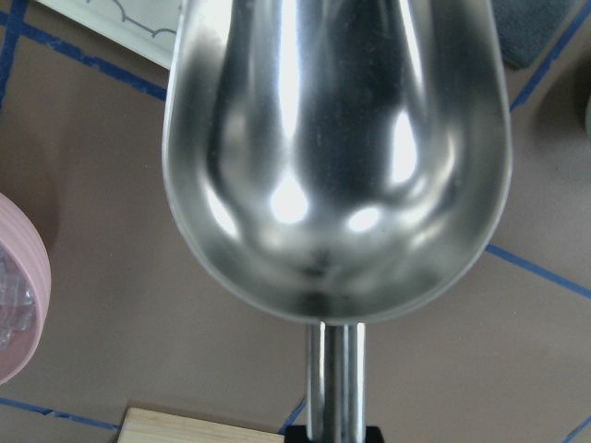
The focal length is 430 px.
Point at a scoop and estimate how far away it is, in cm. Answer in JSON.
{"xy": [336, 157], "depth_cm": 15.2}
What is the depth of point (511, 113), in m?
0.394
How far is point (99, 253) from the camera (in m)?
0.413
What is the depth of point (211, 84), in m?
0.157
